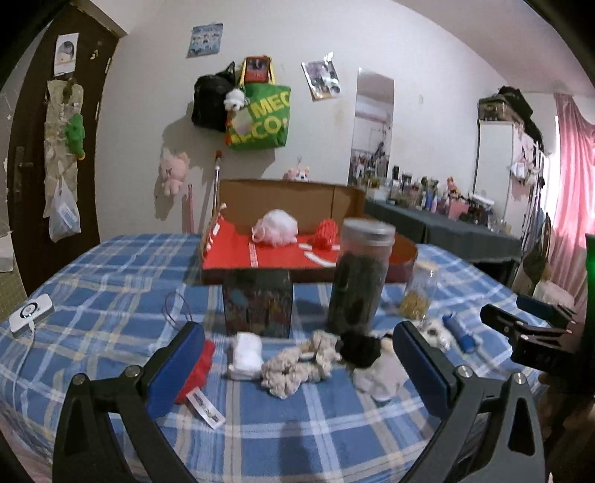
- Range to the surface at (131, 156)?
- 41in
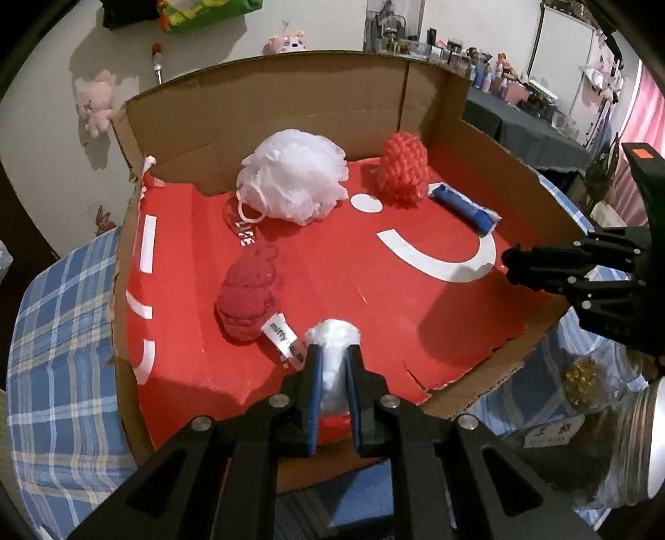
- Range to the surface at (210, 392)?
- 5in
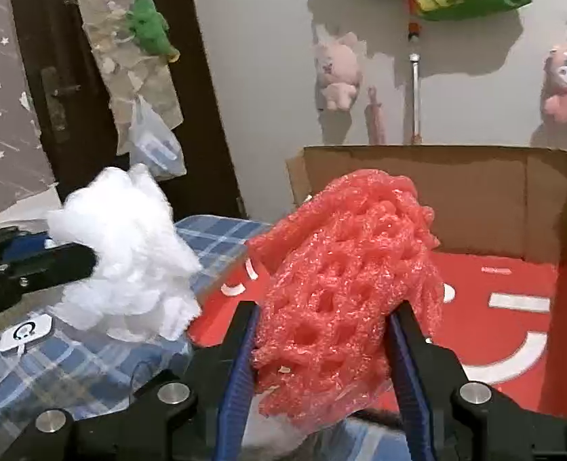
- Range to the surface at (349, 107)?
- 51in
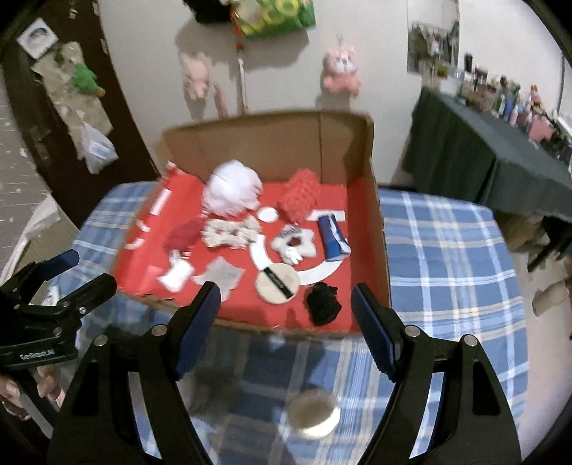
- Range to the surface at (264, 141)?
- 13in
